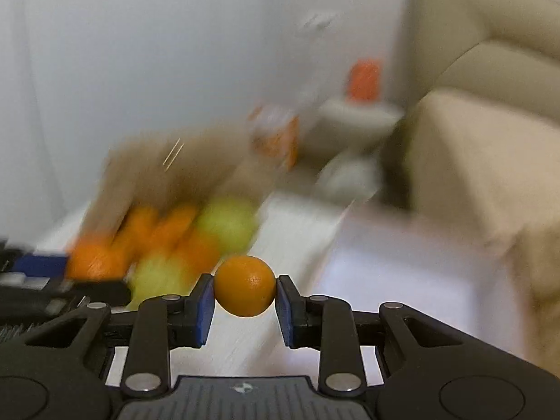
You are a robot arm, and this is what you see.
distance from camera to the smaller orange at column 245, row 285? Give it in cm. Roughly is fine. 12
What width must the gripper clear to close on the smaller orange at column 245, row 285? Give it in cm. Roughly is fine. 2
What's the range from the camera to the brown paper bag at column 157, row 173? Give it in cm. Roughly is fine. 40
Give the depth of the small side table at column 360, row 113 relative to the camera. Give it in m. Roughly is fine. 1.31
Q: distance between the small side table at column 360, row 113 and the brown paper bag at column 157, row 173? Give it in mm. 1131
